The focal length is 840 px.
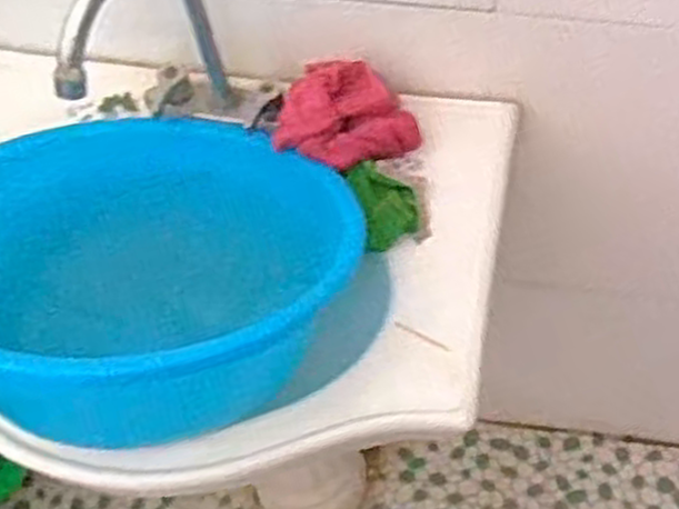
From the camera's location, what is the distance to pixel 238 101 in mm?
861

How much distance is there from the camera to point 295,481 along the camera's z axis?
1.37 metres

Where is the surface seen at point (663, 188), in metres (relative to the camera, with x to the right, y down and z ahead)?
(0.584, -0.119, 1.442)

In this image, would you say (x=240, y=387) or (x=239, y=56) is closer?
(x=240, y=387)

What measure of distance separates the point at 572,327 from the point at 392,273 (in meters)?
0.91

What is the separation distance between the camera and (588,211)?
1.51 metres

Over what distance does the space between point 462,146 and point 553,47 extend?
24.96 inches

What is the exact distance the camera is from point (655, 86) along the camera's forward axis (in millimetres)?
1354

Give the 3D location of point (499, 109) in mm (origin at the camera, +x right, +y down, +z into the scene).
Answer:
(169, -151, 855)

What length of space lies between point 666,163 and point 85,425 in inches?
43.53

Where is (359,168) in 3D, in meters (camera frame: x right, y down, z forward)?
(0.023, -0.083, 0.805)

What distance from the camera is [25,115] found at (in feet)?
3.08

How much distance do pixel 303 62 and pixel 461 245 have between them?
26.1 cm

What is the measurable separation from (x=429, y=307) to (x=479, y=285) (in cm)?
5.1

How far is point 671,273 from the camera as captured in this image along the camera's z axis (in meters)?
1.49

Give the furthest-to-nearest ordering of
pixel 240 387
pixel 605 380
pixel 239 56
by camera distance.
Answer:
1. pixel 605 380
2. pixel 239 56
3. pixel 240 387

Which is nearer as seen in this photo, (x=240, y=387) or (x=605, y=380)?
(x=240, y=387)

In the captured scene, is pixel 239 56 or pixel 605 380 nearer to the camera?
pixel 239 56

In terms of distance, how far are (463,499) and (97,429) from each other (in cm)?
85.3

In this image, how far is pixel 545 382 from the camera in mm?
1615

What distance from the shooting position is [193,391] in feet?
2.38

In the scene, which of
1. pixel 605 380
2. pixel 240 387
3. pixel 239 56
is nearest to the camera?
pixel 240 387

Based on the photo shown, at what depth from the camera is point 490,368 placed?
1.61 meters
